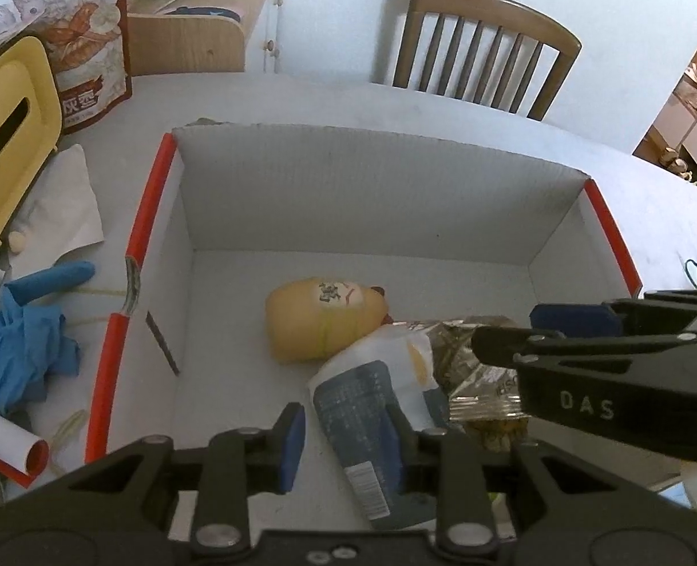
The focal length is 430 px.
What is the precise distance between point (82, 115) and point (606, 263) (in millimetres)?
493

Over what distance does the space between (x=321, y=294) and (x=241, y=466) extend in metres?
0.163

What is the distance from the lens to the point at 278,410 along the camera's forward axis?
0.823ft

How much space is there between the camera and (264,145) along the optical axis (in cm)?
23.9

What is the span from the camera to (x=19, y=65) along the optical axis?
24.0cm

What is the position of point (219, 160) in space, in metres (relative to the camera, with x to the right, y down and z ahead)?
(-0.077, -0.075, 0.243)

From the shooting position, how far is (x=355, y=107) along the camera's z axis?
1.469ft

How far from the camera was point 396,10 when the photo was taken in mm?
948

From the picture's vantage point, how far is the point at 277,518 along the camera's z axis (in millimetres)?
213

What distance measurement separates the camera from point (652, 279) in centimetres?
38.3

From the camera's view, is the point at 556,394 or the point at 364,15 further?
the point at 364,15

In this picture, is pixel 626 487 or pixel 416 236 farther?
pixel 416 236

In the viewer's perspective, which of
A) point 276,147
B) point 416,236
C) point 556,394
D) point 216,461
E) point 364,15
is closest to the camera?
point 216,461

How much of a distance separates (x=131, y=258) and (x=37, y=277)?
0.464 ft

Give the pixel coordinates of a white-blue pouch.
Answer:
(378, 411)

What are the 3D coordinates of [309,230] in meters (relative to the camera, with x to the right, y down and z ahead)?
(-0.027, -0.038, 0.301)

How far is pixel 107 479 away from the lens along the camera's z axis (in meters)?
0.072

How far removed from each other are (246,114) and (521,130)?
13.00 inches
